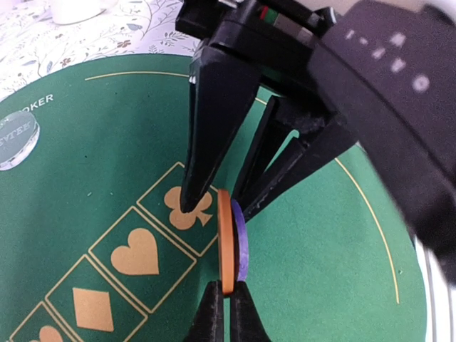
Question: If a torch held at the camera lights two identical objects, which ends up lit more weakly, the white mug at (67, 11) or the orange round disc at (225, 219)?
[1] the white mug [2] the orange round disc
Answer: 1

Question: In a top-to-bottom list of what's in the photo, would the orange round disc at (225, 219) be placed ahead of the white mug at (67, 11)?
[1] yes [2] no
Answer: 2

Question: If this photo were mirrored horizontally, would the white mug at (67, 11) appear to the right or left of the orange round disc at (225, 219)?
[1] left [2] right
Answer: 2

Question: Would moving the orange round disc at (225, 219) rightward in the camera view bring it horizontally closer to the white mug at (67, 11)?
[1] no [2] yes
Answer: 1

